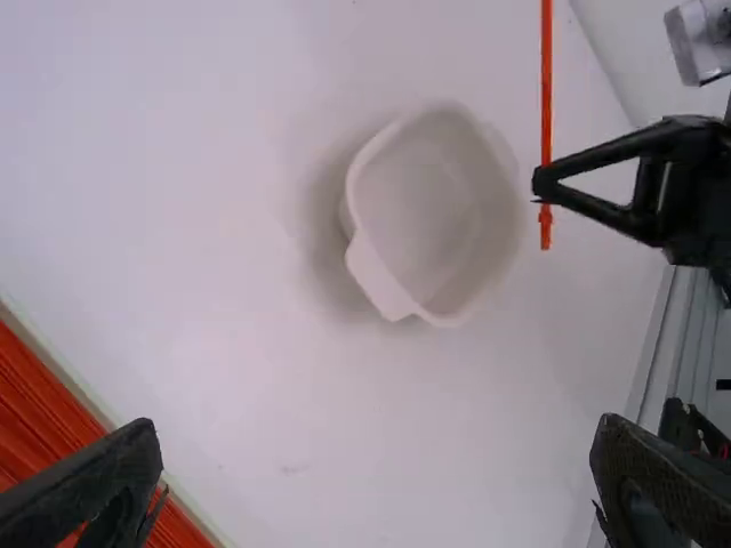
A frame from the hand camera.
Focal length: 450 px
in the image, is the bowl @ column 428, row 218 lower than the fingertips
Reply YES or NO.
NO.
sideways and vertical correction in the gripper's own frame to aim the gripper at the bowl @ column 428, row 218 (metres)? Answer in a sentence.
The gripper should go 0.045 metres right and 0.050 metres down.
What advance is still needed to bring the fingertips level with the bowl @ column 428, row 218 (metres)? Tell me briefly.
0.296 metres ahead.
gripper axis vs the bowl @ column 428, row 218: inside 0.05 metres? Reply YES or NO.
NO
